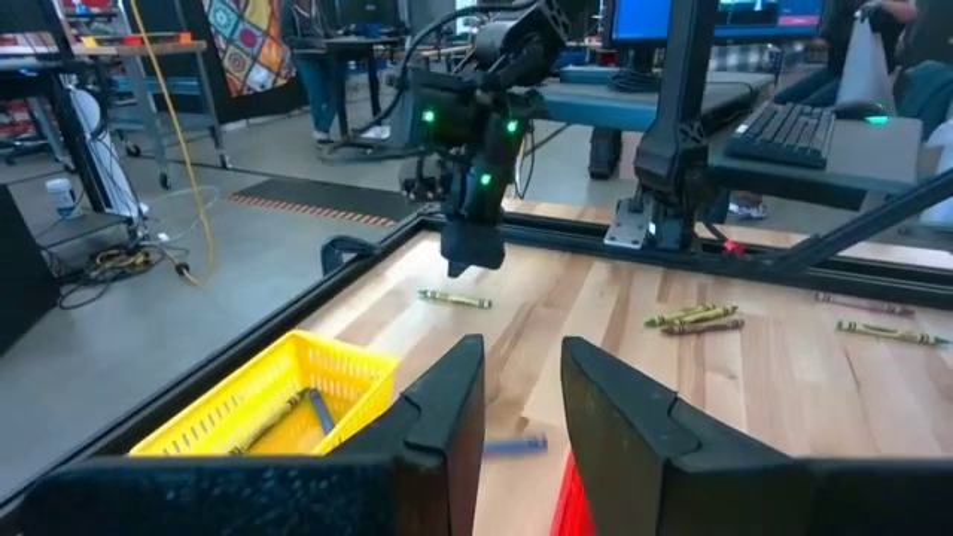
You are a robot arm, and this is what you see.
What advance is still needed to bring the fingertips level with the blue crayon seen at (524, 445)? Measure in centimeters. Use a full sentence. Along the tool axis, the blue crayon seen at (524, 445) sits beyond the tool tip by 20.9 cm.
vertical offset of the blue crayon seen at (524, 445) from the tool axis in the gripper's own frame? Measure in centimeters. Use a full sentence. The TCP, moving up or down in the end effector's frame to center on the blue crayon seen at (524, 445), needs to go 19.8 cm down.
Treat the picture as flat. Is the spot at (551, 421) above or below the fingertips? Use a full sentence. In the picture, the spot at (551, 421) is below the fingertips.
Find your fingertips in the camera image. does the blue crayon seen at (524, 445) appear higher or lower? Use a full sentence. The blue crayon seen at (524, 445) is lower in the camera image.
